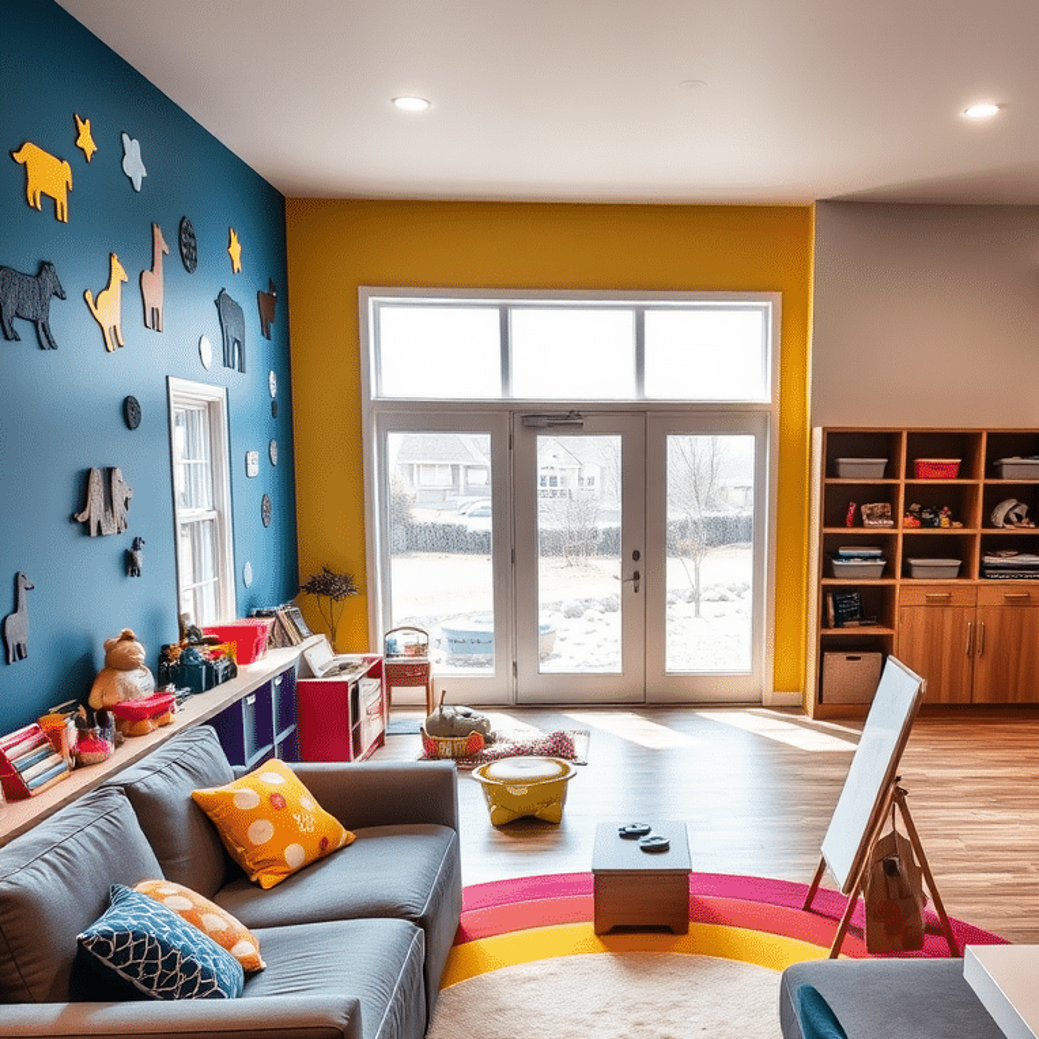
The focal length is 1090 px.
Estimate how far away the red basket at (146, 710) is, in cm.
368.8
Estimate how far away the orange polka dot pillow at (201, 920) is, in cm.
254.7
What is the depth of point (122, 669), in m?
3.803
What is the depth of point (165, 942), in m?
2.240
